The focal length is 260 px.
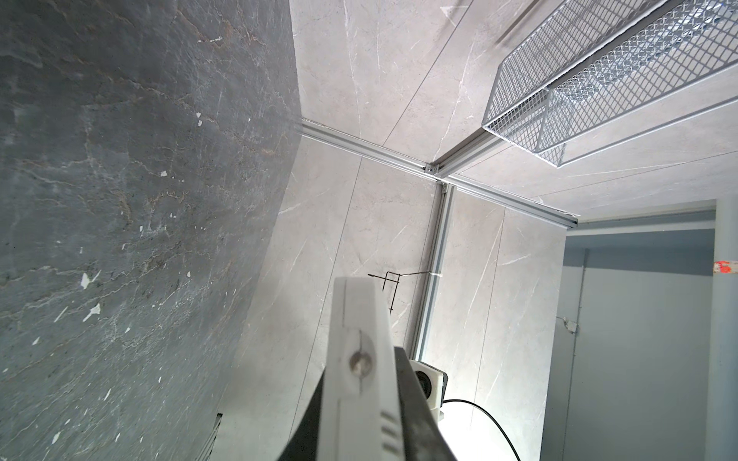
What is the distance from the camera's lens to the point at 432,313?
762mm

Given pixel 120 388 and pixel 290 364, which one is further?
pixel 290 364

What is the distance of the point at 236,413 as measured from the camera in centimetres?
66.0

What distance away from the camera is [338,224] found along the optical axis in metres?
0.760

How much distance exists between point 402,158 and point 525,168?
330 mm

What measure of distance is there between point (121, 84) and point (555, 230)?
43.46 inches

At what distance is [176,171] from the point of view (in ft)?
0.660

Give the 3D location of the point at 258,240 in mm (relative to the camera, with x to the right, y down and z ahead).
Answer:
(-225, 41, 526)

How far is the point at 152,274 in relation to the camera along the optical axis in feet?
0.678

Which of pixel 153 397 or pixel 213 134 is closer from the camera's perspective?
pixel 213 134

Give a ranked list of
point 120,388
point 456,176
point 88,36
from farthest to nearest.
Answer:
1. point 456,176
2. point 120,388
3. point 88,36

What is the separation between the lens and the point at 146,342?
224mm

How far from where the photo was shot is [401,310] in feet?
2.517

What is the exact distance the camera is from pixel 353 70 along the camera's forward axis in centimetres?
48.7

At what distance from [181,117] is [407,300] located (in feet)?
2.308

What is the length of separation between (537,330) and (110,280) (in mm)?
1038

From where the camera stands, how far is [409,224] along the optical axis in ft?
2.625

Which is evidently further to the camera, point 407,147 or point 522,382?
point 522,382

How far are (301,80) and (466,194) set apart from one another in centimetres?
58.1

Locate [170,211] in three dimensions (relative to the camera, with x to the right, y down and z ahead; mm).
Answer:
(-159, -6, 207)

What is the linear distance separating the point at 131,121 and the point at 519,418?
1.094 metres

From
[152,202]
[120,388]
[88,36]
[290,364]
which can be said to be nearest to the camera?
[88,36]

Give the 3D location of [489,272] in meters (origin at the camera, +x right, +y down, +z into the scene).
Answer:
(0.392, 0.162, 0.835)
